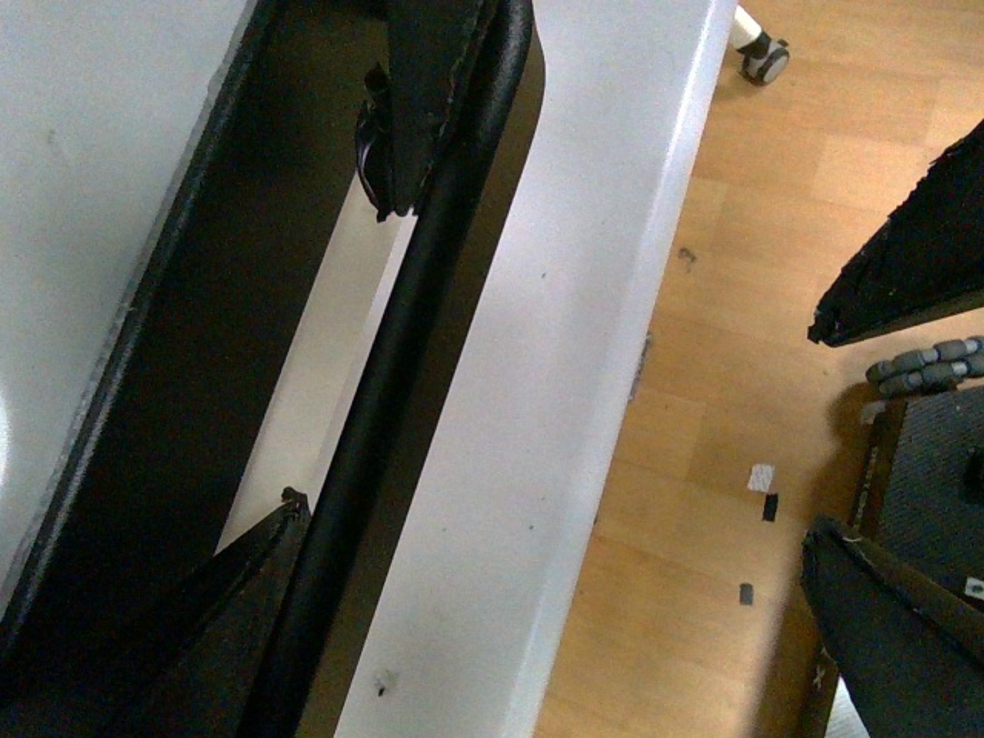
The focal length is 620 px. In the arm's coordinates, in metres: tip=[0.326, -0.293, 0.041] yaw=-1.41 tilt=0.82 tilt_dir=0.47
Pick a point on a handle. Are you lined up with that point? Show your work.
Handle: at (403, 362)
Going straight down, the gripper lands at: (664, 533)
Error right in the image ≈ -0.012 m
Error up in the image ≈ 0.017 m
Image right, in the arm's axes = (cos(yaw), sin(yaw)) = (cos(-1.41), sin(-1.41)) = (0.160, -0.987)
Image up, in the arm's axes = (-sin(yaw), cos(yaw)) = (0.987, 0.160)
Move = error right × image right + error up × image up = -0.012 × (0.160, -0.987) + 0.017 × (0.987, 0.160) = (0.015, 0.015) m
Goal = tip + move = (0.326, -0.293) + (0.015, 0.015) = (0.341, -0.278) m
Length of the move = √(0.015² + 0.015²) = 0.021 m
Lined up (within 0.02 m)? 0.021 ≥ 0.02, so no
